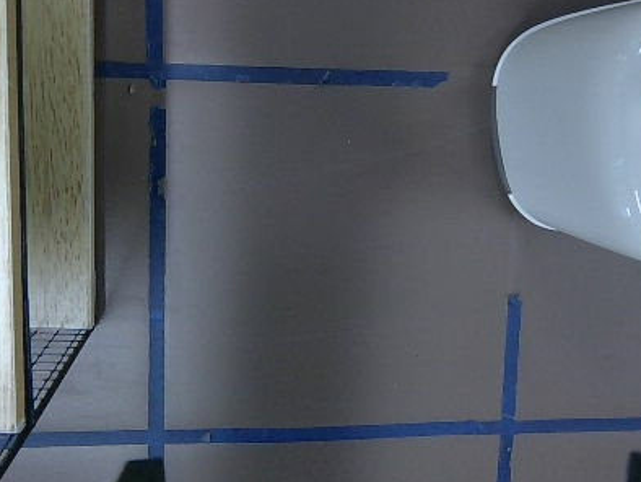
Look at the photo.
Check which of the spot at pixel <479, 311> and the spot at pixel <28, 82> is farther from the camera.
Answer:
My answer is the spot at pixel <479, 311>.
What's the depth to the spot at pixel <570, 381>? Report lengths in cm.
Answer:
About 52.7 cm.
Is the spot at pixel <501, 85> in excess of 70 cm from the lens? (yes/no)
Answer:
no
